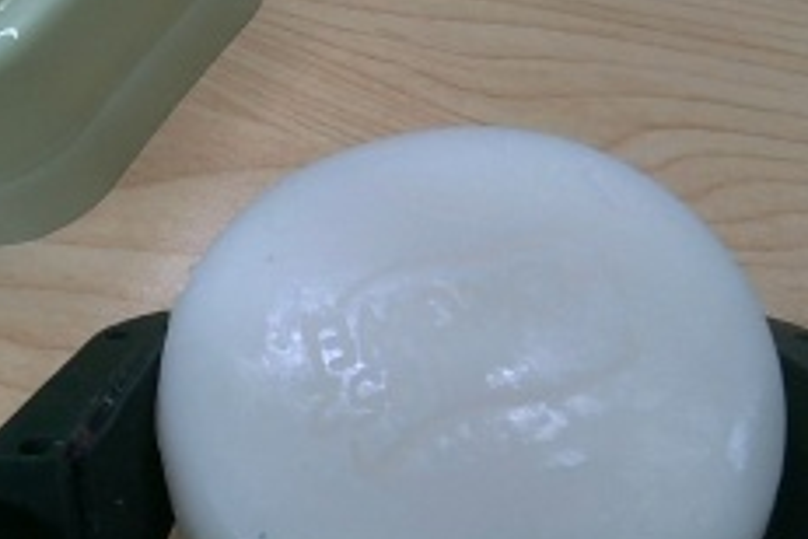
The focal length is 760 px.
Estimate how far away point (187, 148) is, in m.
0.14
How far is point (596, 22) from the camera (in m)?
0.15
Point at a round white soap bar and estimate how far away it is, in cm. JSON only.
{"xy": [473, 404], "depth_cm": 6.6}
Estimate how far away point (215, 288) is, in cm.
7.4
